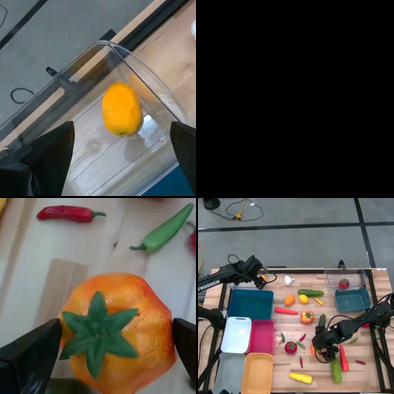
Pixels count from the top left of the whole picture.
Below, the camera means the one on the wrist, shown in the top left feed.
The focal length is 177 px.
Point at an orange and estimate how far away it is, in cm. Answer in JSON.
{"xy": [122, 109], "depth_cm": 22.8}
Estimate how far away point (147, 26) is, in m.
0.291
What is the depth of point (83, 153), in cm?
29.0
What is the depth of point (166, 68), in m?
0.278
